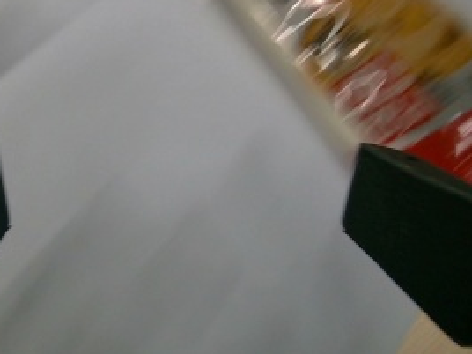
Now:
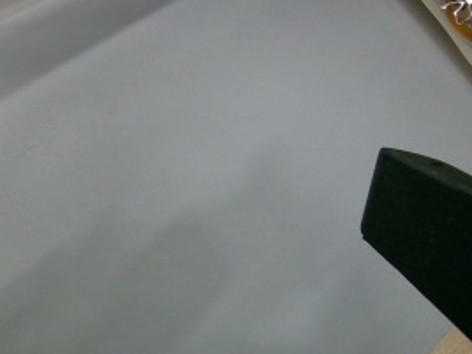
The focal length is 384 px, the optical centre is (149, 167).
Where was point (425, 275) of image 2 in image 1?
on the gripper
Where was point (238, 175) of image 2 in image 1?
[67, 318]
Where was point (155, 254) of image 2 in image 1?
out of view
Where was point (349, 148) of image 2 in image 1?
[200, 254]
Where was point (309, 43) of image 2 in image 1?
[153, 118]
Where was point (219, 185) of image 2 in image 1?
[43, 338]
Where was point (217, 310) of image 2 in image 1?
out of view
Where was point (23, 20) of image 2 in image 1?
out of view
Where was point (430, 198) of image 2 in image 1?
on the gripper
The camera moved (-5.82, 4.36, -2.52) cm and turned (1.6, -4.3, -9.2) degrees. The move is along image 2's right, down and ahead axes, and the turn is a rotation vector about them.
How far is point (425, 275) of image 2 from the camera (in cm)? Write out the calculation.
In image 1: it moves with the camera, so can't triangulate
Depth ≈ 7.6 cm
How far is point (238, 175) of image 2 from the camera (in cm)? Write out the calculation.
In image 1: (67, 318)
Lens distortion: small
Corrected for the turn = (67, 318) rotated by (-1.6, 4.3, 9.2) degrees = (72, 315)
Parallax in x = 72 − 238 = -166 px
Pixels from centre = 72 − 149 = -77 px
Depth = (focal length × move right − pixels from centre × move ahead) ÷ parallax = (384 × (-5.82) − (-77) × (-2.52)) ÷ (-166) = (-2234.88 − 194.04) ÷ (-166) = -2428.92 ÷ (-166) = 14.6 cm
